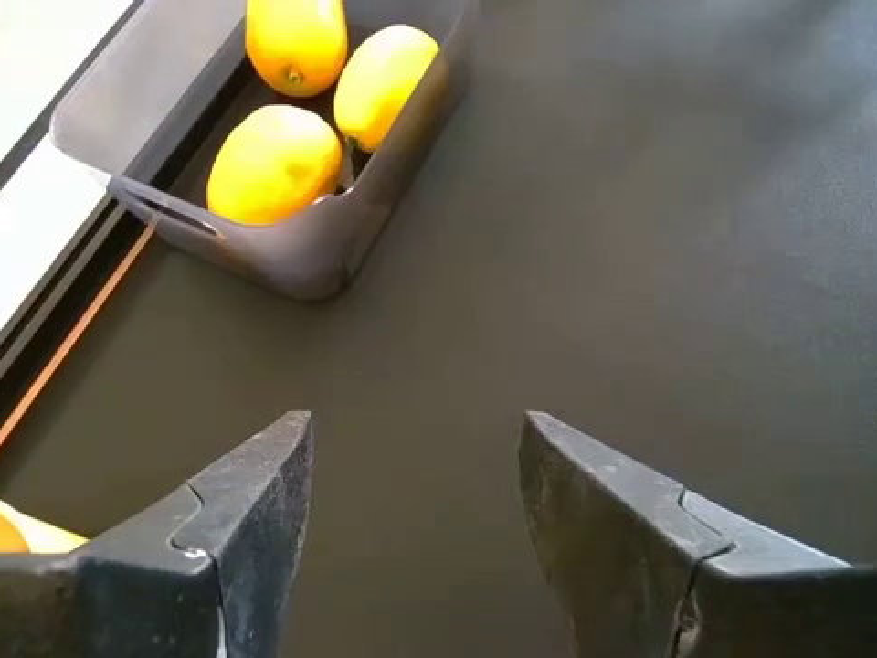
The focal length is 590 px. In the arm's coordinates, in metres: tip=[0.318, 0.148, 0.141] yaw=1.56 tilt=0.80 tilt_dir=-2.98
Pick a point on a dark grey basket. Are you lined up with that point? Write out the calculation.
Dark grey basket: pixel (309, 240)
Where the gripper would land, going straight down: (459, 533)
Error right in the picture ≈ -0.050 m
Error up in the picture ≈ 0.108 m
Picture right, in the arm's axes = (cos(yaw), sin(yaw)) = (cos(1.56), sin(1.56)) = (0.011, 1.000)
Picture up, in the arm's axes = (-sin(yaw), cos(yaw)) = (-1.000, 0.011)
Move = error right × picture right + error up × picture up = -0.050 × (0.011, 1.000) + 0.108 × (-1.000, 0.011) = (-0.109, -0.049) m
New position = tip + move = (0.318, 0.148) + (-0.109, -0.049) = (0.209, 0.099) m
Length of the move = √((-0.109)² + (-0.049)²) = 0.120 m
Lined up (within 0.02 m)? 0.120 ≥ 0.02, so no
